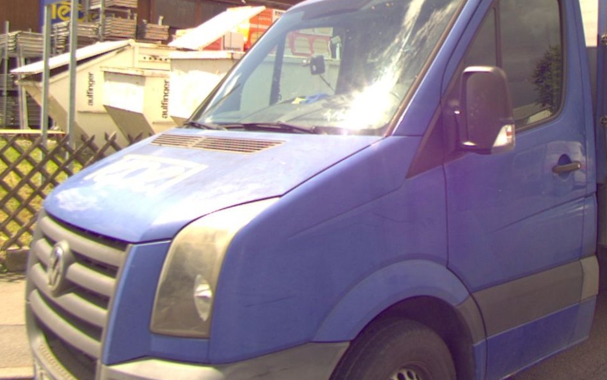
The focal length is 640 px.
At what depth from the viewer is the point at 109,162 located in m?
3.10

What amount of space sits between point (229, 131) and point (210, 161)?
366 millimetres

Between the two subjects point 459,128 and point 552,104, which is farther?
point 552,104

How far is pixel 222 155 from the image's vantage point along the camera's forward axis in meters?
2.60

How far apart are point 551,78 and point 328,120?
1402 millimetres

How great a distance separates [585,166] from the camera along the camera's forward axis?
3.18 meters

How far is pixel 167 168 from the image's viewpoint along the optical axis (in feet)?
8.68

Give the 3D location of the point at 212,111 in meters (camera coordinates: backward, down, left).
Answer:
(-3.56, -0.42, 0.50)

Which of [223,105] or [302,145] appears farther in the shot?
[223,105]

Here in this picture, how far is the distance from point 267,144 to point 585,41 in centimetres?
183

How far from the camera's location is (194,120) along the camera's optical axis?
11.8 ft

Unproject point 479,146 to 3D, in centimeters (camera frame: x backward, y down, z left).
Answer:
(-258, -17, -72)

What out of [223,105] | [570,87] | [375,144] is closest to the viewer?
[375,144]

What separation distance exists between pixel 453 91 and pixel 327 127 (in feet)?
1.75

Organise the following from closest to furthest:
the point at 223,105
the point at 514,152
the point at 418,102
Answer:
the point at 418,102 < the point at 514,152 < the point at 223,105

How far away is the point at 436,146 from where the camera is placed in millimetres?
2548

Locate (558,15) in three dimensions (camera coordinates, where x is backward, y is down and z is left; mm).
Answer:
(-3238, -879, -1351)

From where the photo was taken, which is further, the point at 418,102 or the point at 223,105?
the point at 223,105

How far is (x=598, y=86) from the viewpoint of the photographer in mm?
3391

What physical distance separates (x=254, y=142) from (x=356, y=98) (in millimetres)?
603

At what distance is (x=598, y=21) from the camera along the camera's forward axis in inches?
133

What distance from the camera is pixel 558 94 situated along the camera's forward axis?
321 centimetres

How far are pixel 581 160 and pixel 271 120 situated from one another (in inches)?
60.6
